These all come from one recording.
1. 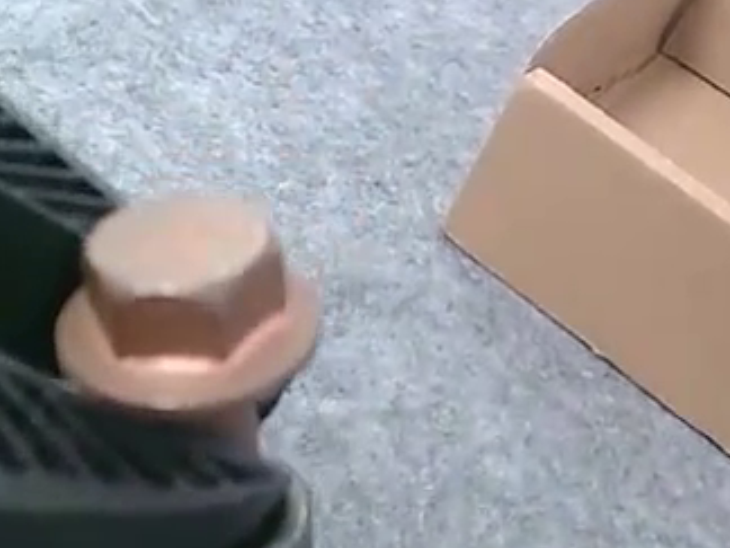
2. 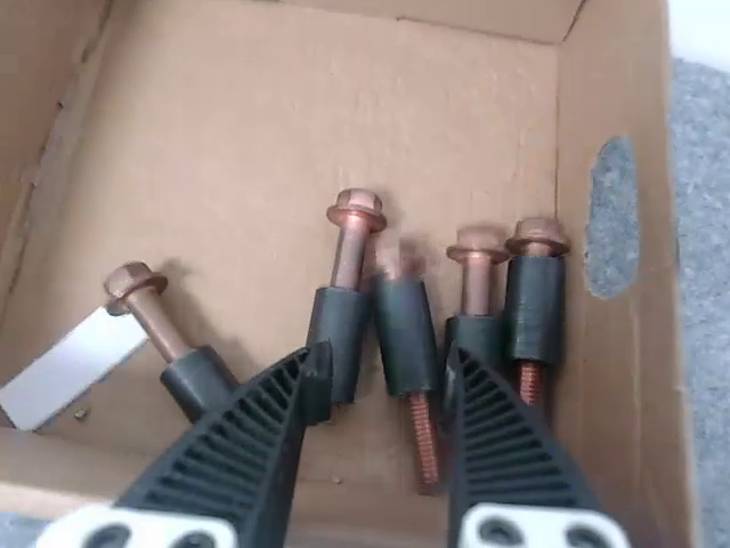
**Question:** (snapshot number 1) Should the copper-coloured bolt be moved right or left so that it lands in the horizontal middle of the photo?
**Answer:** right

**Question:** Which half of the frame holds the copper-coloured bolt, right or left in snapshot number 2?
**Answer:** right

